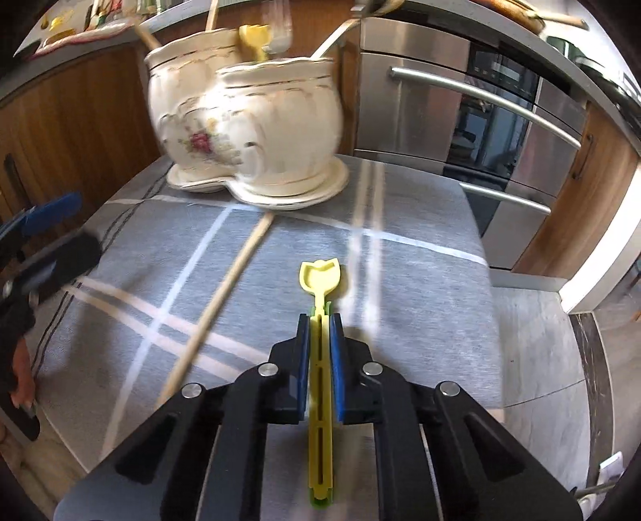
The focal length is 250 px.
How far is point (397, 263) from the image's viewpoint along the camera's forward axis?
0.525 ft

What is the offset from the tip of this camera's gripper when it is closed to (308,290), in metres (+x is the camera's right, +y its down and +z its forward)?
(-0.006, -0.020, 0.013)

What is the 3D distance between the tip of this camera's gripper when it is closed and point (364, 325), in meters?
0.025

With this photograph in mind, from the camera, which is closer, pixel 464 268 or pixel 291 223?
pixel 464 268

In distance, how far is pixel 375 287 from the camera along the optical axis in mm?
148

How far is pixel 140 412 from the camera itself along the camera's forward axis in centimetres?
9.0

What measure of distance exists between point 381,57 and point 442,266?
40.1cm

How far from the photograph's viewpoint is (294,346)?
9.4 cm

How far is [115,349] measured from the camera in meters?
0.113

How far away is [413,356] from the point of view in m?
0.117

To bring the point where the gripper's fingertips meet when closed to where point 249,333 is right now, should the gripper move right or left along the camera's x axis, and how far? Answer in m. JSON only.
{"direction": "left", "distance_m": 0.039}

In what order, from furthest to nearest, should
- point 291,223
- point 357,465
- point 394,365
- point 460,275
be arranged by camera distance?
point 291,223 > point 460,275 > point 394,365 > point 357,465

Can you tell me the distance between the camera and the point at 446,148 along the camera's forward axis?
430 millimetres

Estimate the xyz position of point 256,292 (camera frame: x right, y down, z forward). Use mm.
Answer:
(-38, 18, 147)

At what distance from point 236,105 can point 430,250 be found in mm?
164

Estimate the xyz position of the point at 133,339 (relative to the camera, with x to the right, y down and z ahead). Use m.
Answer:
(-0.118, 0.049, 0.120)

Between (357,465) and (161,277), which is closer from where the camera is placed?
(357,465)

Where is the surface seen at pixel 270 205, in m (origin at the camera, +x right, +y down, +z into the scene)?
(-0.034, -0.041, 0.170)

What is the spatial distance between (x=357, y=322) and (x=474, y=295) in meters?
0.085

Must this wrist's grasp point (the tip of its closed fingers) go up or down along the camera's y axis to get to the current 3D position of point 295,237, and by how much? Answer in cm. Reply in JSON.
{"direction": "up", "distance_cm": 5.5}

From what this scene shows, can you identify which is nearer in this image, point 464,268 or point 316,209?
point 464,268

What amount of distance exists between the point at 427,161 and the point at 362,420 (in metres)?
0.527

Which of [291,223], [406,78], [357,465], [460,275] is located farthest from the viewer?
[406,78]

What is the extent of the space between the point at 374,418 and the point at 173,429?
6.2 cm

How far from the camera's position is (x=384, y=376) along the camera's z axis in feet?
0.244

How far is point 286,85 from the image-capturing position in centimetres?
11.6
